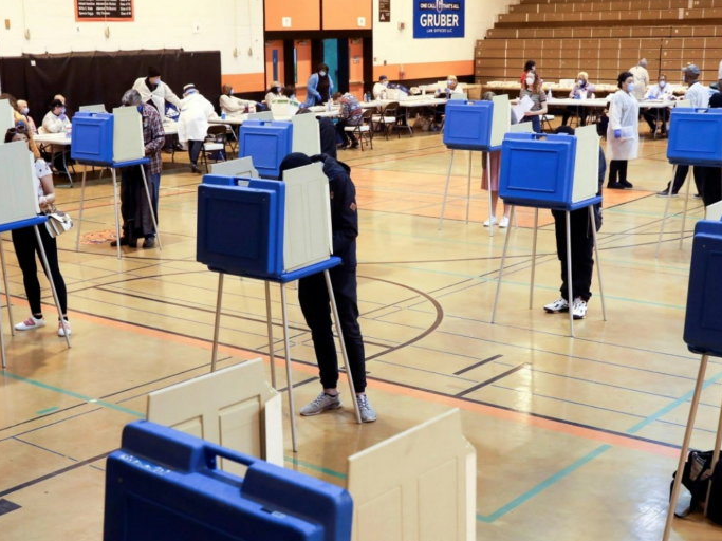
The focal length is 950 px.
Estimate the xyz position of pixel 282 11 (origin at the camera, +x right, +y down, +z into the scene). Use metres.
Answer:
(-1.76, -5.83, 21.32)

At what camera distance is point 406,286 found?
8.22m

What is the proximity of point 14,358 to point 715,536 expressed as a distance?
4614 millimetres

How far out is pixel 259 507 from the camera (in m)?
1.62

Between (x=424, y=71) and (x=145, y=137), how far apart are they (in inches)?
663

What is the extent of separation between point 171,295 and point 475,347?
111 inches

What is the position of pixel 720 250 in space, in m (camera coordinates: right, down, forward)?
(1.24, -0.07, 3.28)

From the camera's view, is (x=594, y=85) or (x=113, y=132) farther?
(x=594, y=85)

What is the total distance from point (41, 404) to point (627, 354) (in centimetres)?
377

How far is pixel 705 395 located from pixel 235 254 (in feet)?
9.64

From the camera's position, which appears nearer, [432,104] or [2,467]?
[2,467]

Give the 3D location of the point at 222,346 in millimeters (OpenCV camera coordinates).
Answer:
(-971, 530, 6660)

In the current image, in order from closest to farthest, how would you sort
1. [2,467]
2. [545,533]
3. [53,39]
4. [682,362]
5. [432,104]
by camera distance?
[545,533], [2,467], [682,362], [53,39], [432,104]

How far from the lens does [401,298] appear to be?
7.87 m

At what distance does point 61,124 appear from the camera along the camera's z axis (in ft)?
47.3

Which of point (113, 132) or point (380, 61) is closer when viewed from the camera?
point (113, 132)

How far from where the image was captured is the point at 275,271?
4621mm

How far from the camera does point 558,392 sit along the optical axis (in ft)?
18.8

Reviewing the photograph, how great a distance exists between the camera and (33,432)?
5.21 metres

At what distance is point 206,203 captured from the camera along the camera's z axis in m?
4.81

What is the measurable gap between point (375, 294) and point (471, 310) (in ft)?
3.05

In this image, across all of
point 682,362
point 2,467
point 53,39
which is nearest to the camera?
point 2,467

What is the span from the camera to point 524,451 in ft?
16.0
